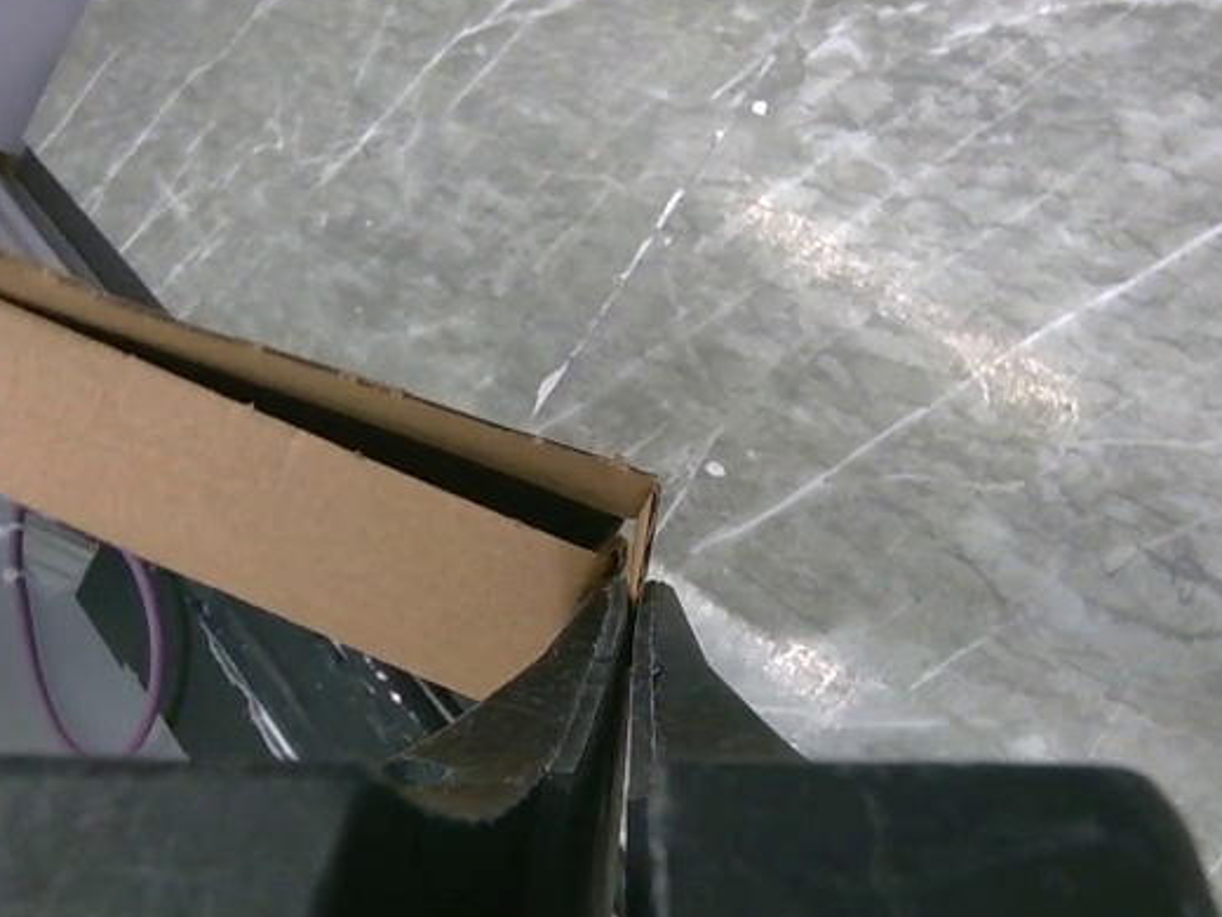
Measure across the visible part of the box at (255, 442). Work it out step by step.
Physical span ≈ 3.9 cm
Edges: (207, 585), (285, 355)
Apparent span = √((285 − 207)² + (585 − 355)²) = 243 px
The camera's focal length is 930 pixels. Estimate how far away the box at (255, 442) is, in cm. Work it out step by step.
Depth = focal length × physical span / apparent span = 930 × 3.9 / 243 = 14.9 cm
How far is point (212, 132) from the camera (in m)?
0.532
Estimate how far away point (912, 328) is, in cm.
32.0
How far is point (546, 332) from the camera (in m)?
0.395
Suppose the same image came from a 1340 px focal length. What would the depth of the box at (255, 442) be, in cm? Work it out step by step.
Depth = focal length × physical span / apparent span = 1340 × 3.9 / 243 = 21.5 cm
